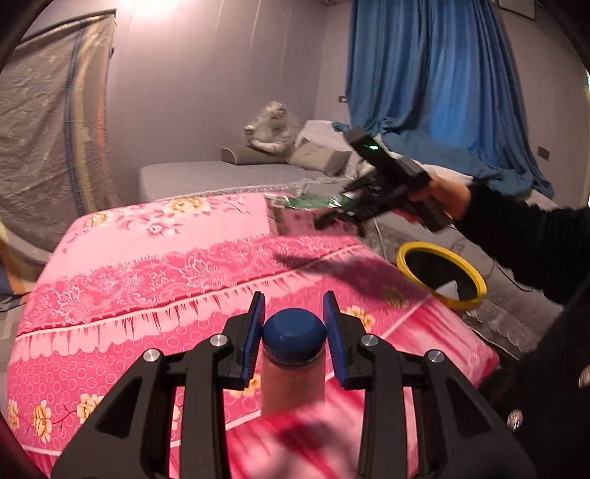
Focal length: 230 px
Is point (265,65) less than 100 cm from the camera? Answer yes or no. No
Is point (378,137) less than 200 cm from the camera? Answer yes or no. Yes
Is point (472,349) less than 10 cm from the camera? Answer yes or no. No
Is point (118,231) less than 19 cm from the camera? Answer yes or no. No
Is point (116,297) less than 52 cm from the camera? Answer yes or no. Yes
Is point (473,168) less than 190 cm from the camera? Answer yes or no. Yes
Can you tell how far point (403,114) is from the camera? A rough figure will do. 151 cm
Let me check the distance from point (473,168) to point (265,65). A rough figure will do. 207 cm
